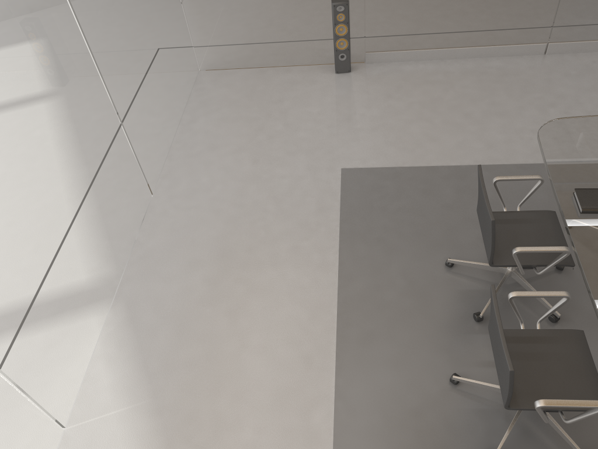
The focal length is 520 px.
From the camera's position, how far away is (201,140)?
15.1 ft

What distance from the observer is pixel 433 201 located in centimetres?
382

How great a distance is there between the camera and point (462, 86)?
15.6 ft

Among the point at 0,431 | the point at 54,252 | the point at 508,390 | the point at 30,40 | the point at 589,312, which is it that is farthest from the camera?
the point at 589,312

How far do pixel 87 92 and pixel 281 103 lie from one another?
6.69 ft

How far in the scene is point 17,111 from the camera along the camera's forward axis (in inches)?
100

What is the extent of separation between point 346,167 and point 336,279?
1.11 meters

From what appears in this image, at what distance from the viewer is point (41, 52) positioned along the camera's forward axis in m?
2.75

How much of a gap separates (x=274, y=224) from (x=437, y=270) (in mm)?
1215

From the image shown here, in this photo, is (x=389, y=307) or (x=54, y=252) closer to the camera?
(x=54, y=252)

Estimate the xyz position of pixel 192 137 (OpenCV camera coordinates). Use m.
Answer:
(-0.96, -0.78, 4.64)

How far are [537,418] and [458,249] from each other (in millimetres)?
1172

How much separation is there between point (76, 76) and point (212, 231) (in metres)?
1.38

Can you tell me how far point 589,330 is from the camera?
3.00 m

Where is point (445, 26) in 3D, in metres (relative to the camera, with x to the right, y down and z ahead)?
(1.37, -1.86, 4.85)

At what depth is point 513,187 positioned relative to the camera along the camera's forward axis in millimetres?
3831

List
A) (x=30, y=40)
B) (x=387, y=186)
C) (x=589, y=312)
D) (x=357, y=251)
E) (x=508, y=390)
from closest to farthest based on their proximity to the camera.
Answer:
(x=508, y=390) < (x=30, y=40) < (x=589, y=312) < (x=357, y=251) < (x=387, y=186)

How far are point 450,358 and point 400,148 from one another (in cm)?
190

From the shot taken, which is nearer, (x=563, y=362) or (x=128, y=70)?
(x=563, y=362)

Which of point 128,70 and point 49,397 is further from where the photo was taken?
point 128,70

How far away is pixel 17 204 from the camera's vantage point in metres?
2.54

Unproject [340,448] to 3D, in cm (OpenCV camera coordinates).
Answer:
(21, 116, 270)

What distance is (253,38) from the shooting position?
16.7ft
